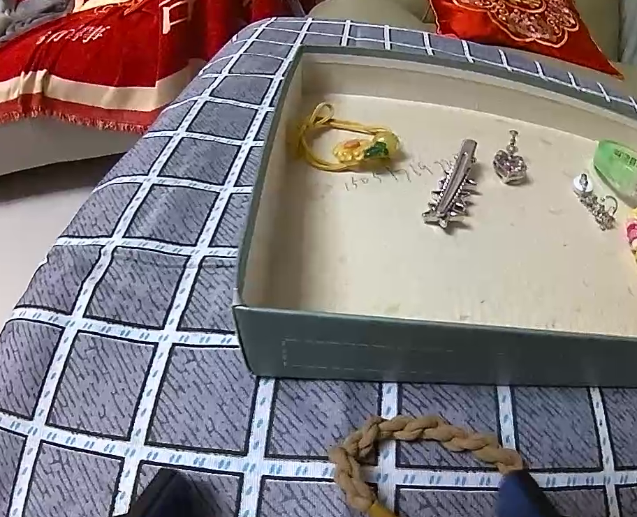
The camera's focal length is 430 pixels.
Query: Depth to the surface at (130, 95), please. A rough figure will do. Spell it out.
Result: Eighty-one centimetres.
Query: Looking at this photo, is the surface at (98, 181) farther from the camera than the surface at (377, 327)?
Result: Yes.
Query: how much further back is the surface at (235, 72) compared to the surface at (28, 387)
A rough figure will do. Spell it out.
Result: Seventeen centimetres.
